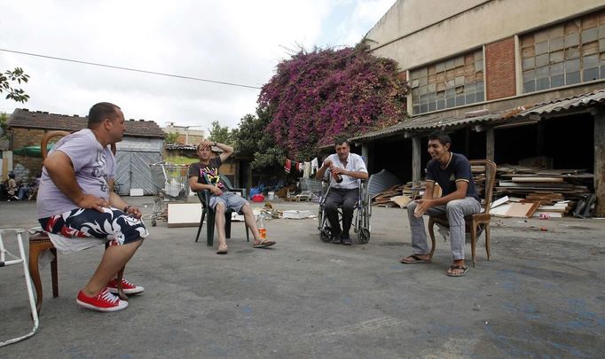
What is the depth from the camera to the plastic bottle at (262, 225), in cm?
530.9
